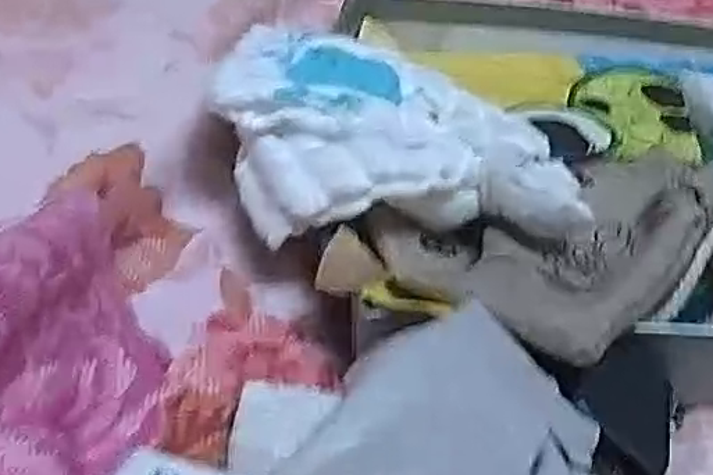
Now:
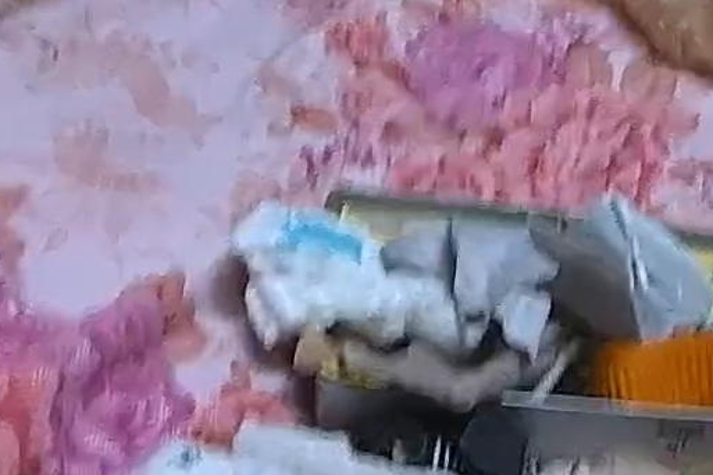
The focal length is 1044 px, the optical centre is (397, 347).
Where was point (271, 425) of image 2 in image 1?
[288, 387]
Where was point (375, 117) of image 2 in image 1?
out of view
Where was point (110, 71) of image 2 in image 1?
out of view
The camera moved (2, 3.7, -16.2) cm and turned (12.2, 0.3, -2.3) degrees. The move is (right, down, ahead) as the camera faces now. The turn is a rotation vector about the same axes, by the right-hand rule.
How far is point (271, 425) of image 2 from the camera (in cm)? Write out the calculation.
Same point in image 1: (288, 387)
Lens distortion: small
With the camera's turn undone = (288, 387) rotated by (-12.2, -0.3, 2.3) degrees = (273, 610)
Shift in y = 610 - 425 = 185 px
Pixels from centre = 610 - 347 = 263 px
Depth = (focal length · move down - pixels from centre · move ahead) / shift = (1044 · 3.7 - 263 · (-16.2)) / 185 = (3862.8 - (-4260.6)) / 185 = 8123.4 / 185 = 43.9 cm
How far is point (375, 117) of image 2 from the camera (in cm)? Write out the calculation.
Same point in image 1: out of view, so can't triangulate
Depth ≈ 76.2 cm
